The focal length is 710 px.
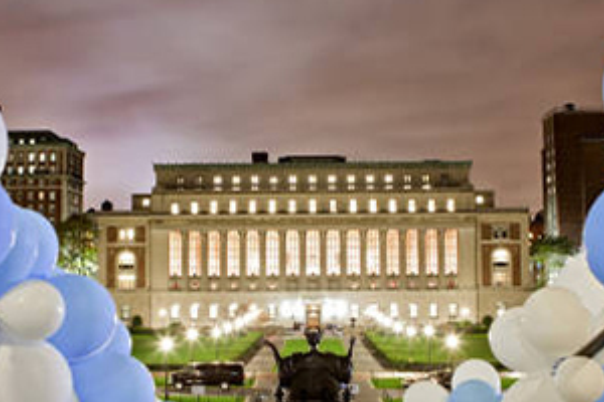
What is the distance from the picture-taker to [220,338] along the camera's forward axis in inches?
2498

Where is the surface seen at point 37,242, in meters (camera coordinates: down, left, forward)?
(0.28, 1.75, 4.70)

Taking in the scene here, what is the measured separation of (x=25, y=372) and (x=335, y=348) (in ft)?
163

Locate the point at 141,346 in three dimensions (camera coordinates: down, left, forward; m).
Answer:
(12.00, 13.07, 57.61)

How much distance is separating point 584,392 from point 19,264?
379 cm

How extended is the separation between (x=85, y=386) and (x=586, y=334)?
142 inches

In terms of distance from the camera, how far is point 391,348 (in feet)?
182

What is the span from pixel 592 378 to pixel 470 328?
75.7m

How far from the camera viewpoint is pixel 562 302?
15.9 ft

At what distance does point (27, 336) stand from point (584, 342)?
3741mm

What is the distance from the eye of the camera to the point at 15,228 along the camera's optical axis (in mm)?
4261

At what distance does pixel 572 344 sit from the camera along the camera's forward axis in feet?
15.9

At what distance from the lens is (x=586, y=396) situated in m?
4.66

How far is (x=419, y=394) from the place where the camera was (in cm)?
733

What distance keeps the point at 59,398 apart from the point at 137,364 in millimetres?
1132

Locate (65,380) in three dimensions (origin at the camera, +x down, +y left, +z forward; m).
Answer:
(1.12, 1.46, 4.36)

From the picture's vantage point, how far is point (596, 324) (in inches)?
208

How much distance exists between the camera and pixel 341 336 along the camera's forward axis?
235 ft
